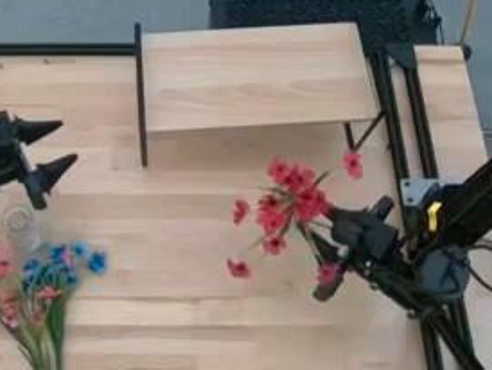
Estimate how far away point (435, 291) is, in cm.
71.3
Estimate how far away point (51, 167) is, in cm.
89.9
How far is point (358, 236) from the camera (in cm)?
82.9
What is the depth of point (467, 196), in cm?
85.0
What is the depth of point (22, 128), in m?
0.94
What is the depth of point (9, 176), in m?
0.90
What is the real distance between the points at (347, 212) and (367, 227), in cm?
3.3
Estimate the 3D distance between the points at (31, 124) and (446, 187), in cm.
67.4
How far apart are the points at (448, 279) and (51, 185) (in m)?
0.58
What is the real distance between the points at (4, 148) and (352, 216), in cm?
52.0
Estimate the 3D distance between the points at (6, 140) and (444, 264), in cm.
61.9
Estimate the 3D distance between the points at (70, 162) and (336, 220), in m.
0.42
